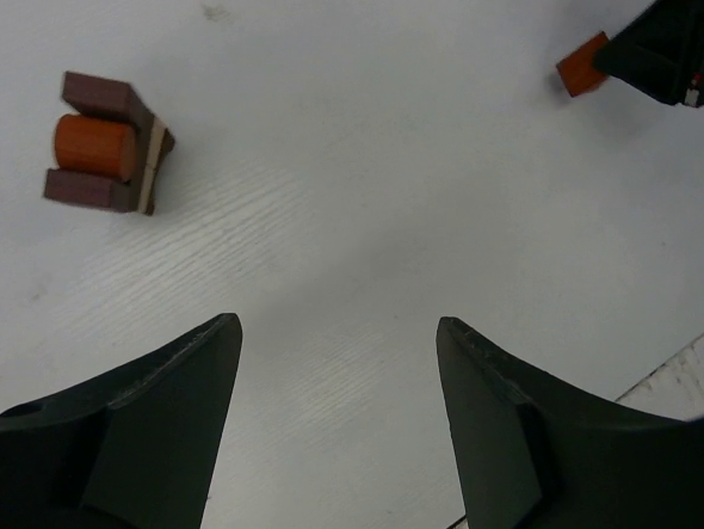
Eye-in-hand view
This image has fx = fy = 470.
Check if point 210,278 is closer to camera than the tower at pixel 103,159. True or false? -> false
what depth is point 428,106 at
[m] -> 0.373 metres
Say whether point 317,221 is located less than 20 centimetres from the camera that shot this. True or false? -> false
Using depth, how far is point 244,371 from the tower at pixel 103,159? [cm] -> 18.4 centimetres
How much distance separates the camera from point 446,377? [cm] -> 13.7 centimetres
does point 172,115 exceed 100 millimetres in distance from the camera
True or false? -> true
